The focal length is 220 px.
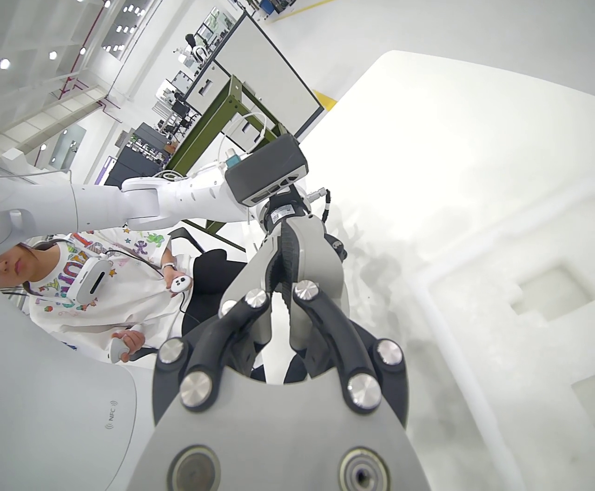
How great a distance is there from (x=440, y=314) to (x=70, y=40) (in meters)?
6.20

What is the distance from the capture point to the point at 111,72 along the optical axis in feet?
14.64

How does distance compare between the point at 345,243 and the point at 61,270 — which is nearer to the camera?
the point at 345,243

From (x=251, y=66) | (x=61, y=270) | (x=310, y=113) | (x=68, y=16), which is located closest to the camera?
(x=61, y=270)

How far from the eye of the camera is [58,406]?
26.5 centimetres

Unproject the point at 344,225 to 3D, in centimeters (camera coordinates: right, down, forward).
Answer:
(10.2, -2.0, 40.6)

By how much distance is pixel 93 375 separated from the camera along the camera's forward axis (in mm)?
329

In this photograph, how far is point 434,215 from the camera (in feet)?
0.97

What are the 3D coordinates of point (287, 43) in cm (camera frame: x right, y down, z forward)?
(0.8, -320.9, 354.2)

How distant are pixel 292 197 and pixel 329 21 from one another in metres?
3.63

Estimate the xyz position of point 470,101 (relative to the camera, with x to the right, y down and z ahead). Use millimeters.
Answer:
(281, -208, 316)

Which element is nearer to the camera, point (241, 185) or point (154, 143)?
point (241, 185)

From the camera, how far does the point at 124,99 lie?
15.426 feet

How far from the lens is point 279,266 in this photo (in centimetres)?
11.9

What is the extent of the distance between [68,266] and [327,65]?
258.3 centimetres

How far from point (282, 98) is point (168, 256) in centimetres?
173.5

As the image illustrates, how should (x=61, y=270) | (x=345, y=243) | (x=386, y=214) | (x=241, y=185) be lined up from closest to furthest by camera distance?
1. (x=241, y=185)
2. (x=386, y=214)
3. (x=345, y=243)
4. (x=61, y=270)

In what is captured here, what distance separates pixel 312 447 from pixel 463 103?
463mm

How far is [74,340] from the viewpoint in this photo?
2.339 feet

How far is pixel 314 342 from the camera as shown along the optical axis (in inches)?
3.38

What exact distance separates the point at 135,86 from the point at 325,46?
4.43 metres

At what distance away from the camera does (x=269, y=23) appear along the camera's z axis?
4.43 metres

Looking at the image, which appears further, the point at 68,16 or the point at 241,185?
the point at 68,16
